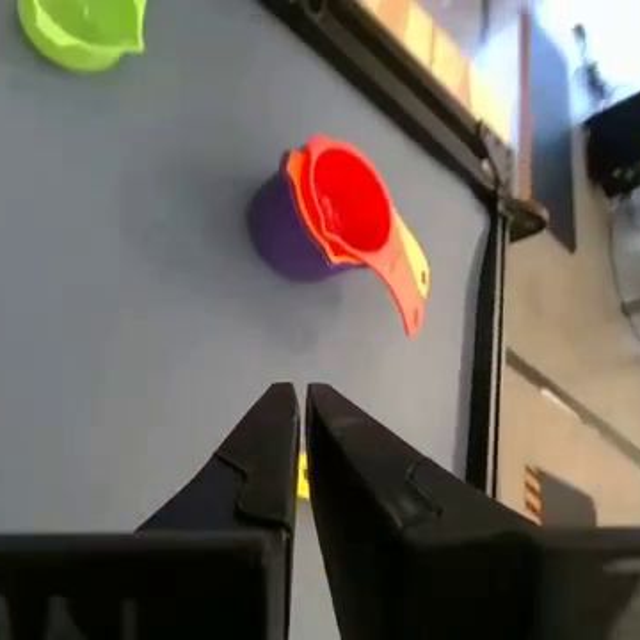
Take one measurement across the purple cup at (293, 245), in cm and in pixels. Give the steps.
Actual size ≈ 7.0 cm
Opposite edges: (263, 184), (311, 281)
Size in the image = √((311 - 263)² + (281 - 184)²) = 108 px
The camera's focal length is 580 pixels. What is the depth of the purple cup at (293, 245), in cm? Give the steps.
Depth = focal length · actual size / size in the image = 580 · 7.0 / 108 = 37.6 cm
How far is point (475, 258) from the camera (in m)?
0.545
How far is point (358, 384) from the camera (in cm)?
41.0
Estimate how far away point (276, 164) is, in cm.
41.7
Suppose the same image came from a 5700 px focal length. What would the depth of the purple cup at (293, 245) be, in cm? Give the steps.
Depth = focal length · actual size / size in the image = 5700 · 7.0 / 108 = 369.4 cm
